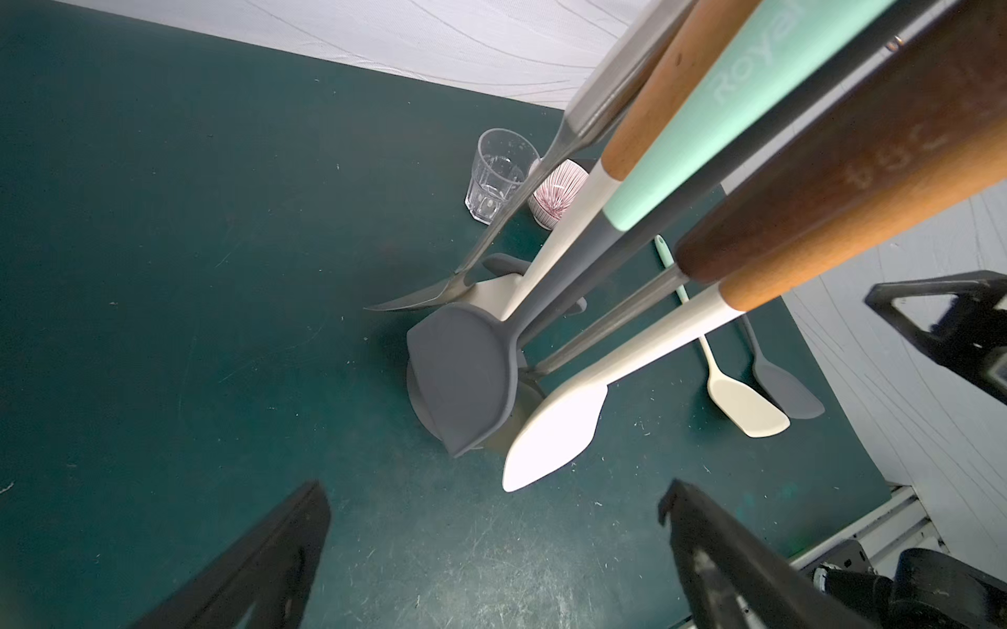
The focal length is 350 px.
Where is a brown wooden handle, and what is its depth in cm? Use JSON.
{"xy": [903, 116], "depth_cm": 6.5}
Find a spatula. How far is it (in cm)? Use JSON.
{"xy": [561, 431], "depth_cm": 24.5}
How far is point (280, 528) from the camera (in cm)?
7.6
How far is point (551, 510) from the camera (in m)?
0.358
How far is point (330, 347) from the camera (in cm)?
34.8
